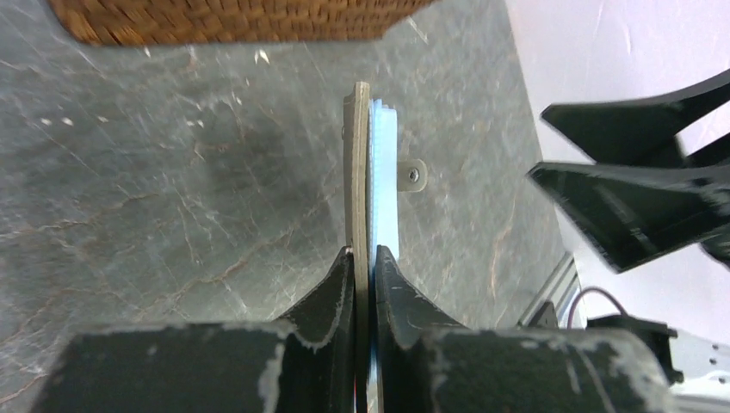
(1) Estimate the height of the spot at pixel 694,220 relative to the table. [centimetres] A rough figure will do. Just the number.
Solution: 20
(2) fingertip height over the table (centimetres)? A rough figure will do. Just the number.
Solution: 10
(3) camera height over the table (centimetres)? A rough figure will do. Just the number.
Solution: 20
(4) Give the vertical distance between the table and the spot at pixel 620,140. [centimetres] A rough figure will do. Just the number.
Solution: 17
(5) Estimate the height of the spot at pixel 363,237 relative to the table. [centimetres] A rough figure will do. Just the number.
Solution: 12
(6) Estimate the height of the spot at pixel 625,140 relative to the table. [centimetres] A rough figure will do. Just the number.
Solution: 17
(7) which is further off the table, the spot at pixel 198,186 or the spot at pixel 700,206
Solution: spot at pixel 700,206
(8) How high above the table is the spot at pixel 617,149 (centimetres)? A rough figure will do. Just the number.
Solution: 16
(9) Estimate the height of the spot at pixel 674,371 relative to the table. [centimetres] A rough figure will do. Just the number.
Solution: 16
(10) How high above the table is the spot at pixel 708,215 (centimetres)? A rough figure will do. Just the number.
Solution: 21
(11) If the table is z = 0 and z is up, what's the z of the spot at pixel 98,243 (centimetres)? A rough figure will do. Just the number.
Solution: 0
